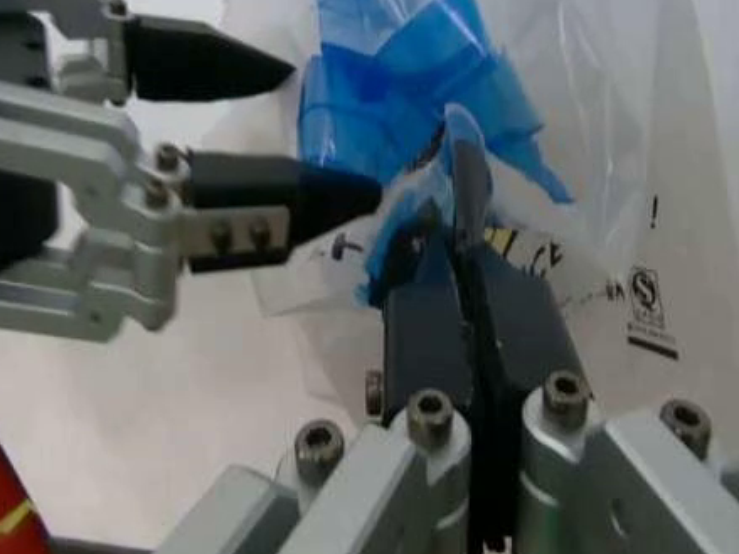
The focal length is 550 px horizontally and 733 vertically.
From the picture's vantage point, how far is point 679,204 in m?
0.34

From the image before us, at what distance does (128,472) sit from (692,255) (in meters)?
0.68

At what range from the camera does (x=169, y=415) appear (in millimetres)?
640

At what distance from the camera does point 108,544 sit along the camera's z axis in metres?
0.83

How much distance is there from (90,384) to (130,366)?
88mm

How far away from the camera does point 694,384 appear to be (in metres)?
0.38

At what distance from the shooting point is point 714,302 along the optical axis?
0.35 m

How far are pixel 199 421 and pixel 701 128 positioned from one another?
529mm

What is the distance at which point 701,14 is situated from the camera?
0.30m

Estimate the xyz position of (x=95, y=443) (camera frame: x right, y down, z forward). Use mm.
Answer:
(-359, 163, 735)

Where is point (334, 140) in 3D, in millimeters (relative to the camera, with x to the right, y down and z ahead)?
(-13, -38, 206)

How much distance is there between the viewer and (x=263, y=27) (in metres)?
0.40

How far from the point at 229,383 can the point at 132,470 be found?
0.786ft

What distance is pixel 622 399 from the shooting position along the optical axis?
16.04 inches

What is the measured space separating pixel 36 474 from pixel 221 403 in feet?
1.43

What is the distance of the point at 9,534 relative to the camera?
2.953ft

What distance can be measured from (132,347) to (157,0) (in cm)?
30.5

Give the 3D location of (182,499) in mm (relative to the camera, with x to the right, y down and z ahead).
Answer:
(-233, 208, 698)
